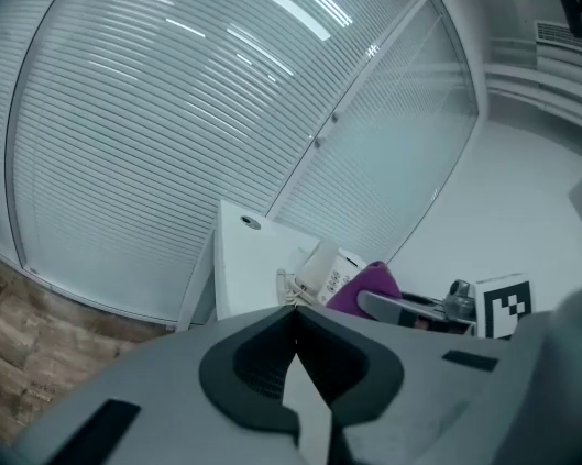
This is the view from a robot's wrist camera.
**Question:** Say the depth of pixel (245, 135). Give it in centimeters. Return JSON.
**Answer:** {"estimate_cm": 44.5}

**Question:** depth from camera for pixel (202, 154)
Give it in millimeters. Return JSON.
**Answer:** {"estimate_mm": 429}

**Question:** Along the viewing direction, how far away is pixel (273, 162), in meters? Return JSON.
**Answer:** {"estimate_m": 0.521}

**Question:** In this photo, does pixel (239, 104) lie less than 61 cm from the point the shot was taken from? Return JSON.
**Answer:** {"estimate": true}

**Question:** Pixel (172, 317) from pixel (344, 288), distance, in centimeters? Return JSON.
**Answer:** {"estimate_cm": 92.5}

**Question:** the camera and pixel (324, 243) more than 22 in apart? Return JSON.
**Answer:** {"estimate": false}

